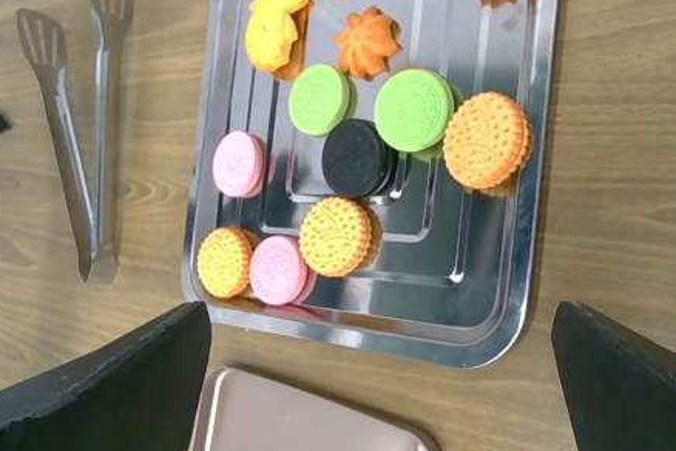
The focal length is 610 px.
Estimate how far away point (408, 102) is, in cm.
33.3
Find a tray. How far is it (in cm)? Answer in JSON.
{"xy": [442, 298], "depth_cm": 32.8}
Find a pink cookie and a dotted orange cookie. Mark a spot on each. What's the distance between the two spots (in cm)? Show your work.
Pink cookie: at (236, 169), depth ≈ 41.3 cm
Dotted orange cookie: at (335, 230), depth ≈ 35.8 cm
Gap across the image ≈ 8.6 cm
Depth gap = 41.3 - 35.8 = 5.5 cm
Straight-line distance = √(gap across the image² + depth gap²) = √(8.6² + 5.5²) = 10.2 cm
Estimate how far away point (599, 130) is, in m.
0.289
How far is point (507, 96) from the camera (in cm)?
30.1
